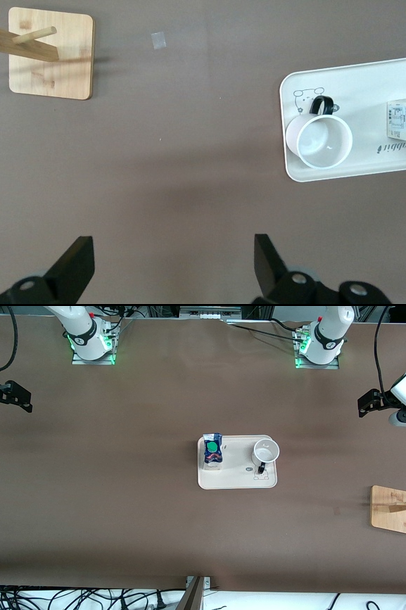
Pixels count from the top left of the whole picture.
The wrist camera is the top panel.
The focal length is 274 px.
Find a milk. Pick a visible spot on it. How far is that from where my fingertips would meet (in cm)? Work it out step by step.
Where the fingertips would meet: pixel (175, 241), depth ≈ 16.4 cm
Milk: pixel (403, 119), depth ≈ 49.4 cm
Ahead = object depth - fingertip depth = 49.4 - 16.4 = 33.0 cm
Right of the fingertips ≈ 39.5 cm
Down from the fingertips ≈ -9.6 cm
Straight-line distance = sqrt(ahead^2 + right^2 + down^2) = sqrt(33.0^2 + 39.5^2 + (-9.6)^2) = 52.4 cm
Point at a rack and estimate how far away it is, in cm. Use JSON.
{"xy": [51, 53], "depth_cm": 49.2}
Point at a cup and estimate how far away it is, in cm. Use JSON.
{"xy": [319, 143], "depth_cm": 54.5}
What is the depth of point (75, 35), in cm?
50.7
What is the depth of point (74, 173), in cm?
55.8
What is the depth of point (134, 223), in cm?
57.2
